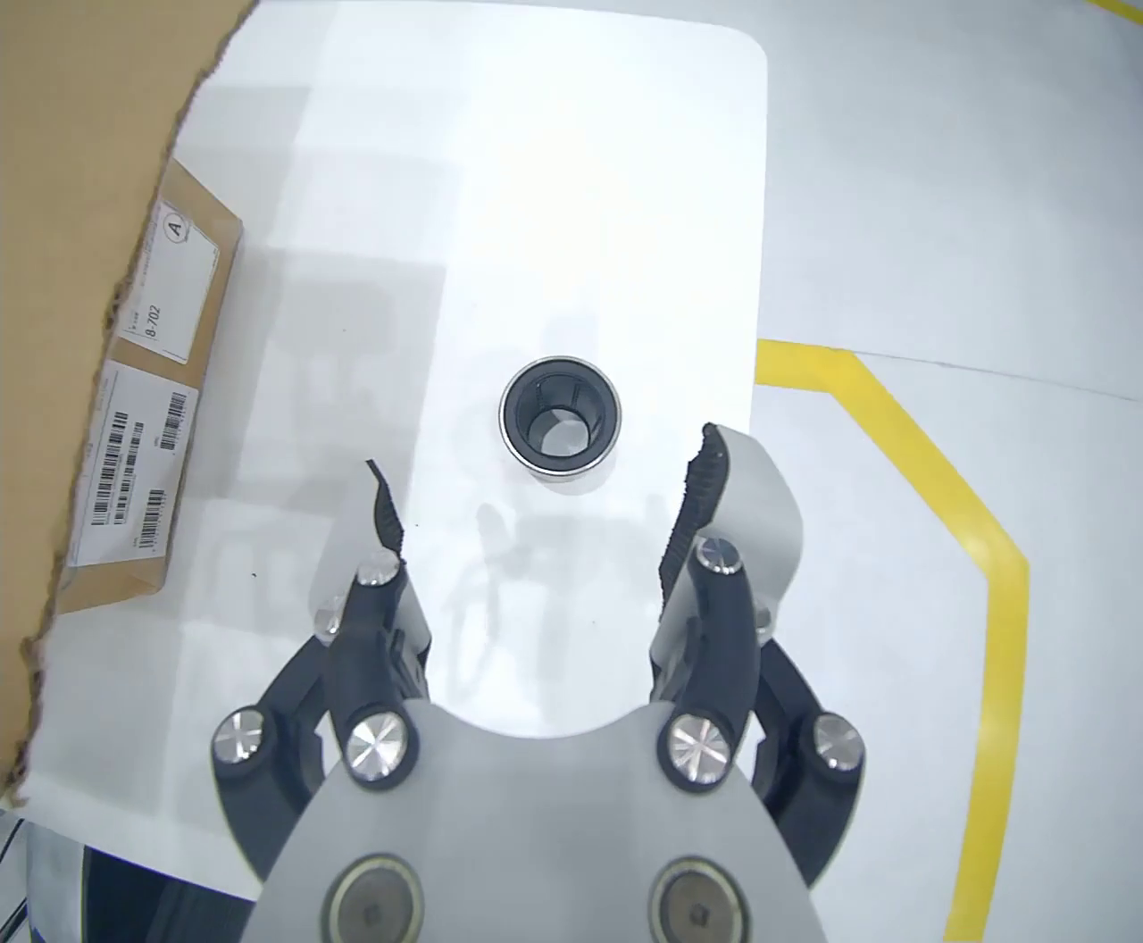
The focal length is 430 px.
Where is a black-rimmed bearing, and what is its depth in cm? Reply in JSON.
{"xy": [554, 391], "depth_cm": 20.1}
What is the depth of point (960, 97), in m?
0.940
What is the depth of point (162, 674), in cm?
23.3
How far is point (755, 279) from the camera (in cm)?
24.8
